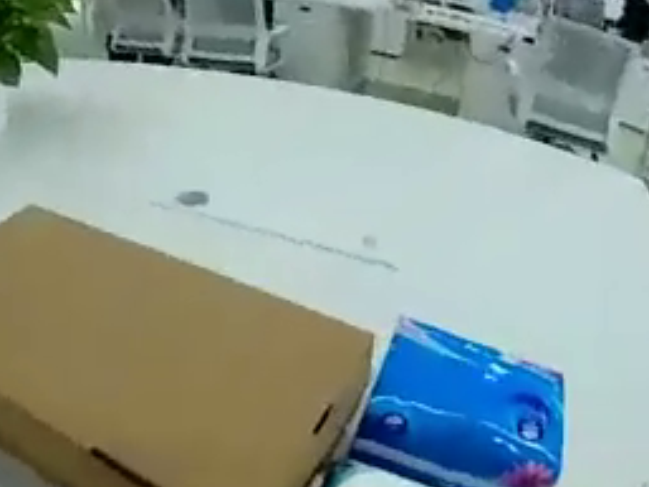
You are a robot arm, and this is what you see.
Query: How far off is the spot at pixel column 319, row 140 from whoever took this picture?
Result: Close to 0.836 m.
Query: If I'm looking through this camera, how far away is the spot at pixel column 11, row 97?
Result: The depth is 0.960 m.
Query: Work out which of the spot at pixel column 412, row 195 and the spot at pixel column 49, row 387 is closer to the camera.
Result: the spot at pixel column 49, row 387
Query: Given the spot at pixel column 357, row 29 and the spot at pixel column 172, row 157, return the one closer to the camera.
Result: It's the spot at pixel column 172, row 157.
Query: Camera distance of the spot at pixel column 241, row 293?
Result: The spot at pixel column 241, row 293 sits about 0.326 m away.
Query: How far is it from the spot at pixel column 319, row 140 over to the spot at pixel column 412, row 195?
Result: Somewhere around 0.204 m.
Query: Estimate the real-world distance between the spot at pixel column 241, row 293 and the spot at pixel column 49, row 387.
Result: Just about 0.131 m.
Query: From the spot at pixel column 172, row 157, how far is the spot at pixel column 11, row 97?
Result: Looks like 0.536 m.
